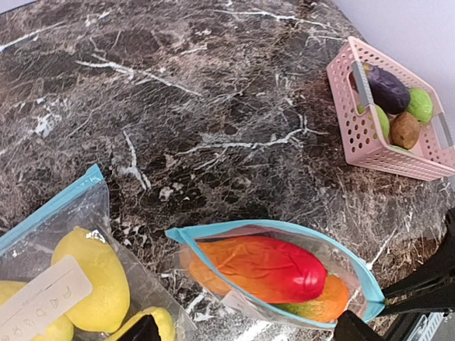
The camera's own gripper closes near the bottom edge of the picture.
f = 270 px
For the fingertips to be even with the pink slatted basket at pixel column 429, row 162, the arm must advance 0.277 meters.
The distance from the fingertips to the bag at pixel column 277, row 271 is 0.079 meters.
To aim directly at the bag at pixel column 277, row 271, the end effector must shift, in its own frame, down.
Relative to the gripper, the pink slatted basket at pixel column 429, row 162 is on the right.
